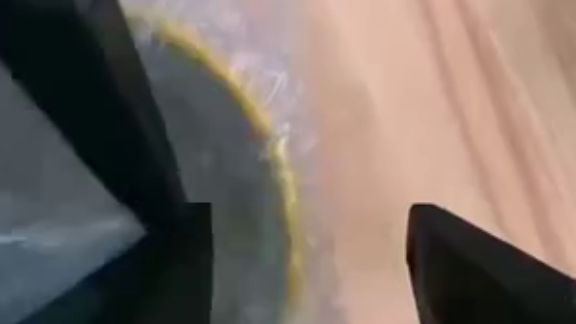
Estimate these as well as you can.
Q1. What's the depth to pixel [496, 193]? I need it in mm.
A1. 218 mm.

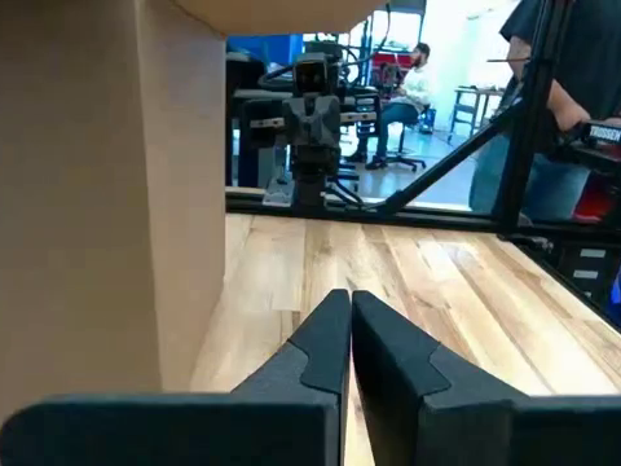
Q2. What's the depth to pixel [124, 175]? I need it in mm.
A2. 209 mm.

